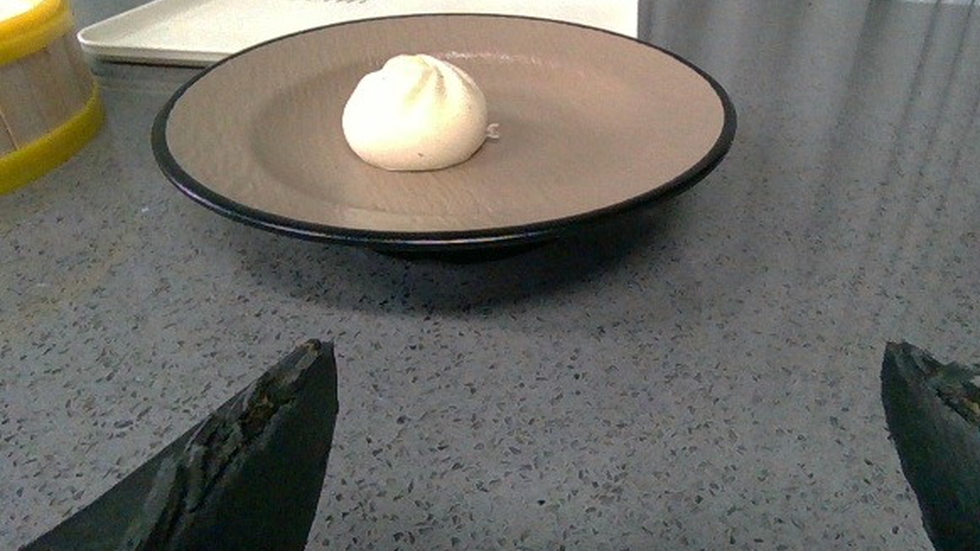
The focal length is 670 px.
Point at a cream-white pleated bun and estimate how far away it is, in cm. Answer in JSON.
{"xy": [414, 117], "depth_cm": 25.1}
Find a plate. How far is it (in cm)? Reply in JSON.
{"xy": [613, 125], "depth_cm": 29.5}
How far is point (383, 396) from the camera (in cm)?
19.4
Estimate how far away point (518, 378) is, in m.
0.202
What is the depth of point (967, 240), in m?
0.276
